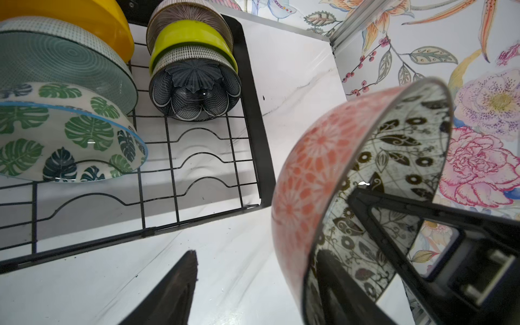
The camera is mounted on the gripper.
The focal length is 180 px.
Q: Is it true that advancing the gripper 26 cm would make its fingertips overshoot the glossy yellow bowl at (84,22)? Yes or no?
A: yes
Q: The glossy yellow bowl at (84,22) is the target. Which way does the dark blue bowl at (197,89) have to move in the image to reach it, right or left?
A: left
Q: Against the ribbed bowl at (188,14), is the glossy yellow bowl at (84,22) positioned right or left in this shot?
A: left
Q: The smooth lime bowl at (191,36) is the destination. Which way should the leaf bowl at (70,132) be pushed: left or right?
A: right
Q: vertically in the picture, does the ribbed bowl at (188,14) go down or up to reach the dark blue bowl at (197,89)?
A: down
Q: To get the dark blue bowl at (197,89) to the smooth lime bowl at (191,36), which way does it have to go in the frame: down or up?
A: up
